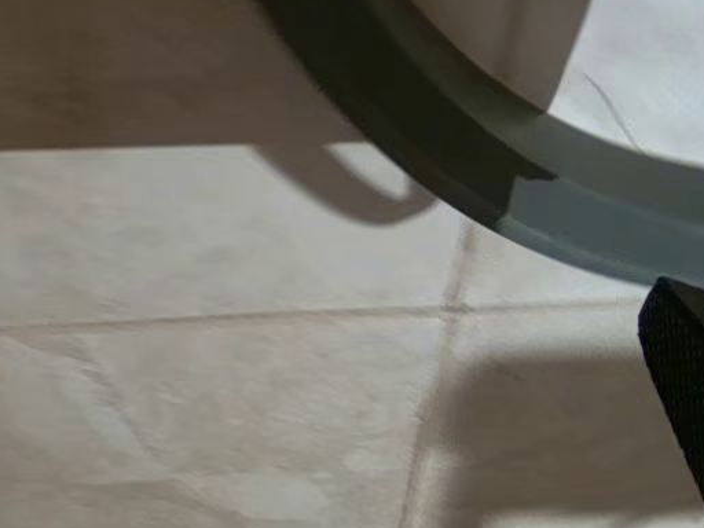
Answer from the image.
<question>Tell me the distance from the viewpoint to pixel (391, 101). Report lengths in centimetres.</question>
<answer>17.9</answer>
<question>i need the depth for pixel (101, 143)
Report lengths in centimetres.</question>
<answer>18.6</answer>
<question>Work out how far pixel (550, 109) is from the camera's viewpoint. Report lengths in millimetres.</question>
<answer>200</answer>
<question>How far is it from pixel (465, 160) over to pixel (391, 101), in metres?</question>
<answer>0.022</answer>
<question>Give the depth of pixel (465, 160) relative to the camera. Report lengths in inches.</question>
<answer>7.5</answer>
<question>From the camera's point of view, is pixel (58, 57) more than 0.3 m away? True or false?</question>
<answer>False</answer>
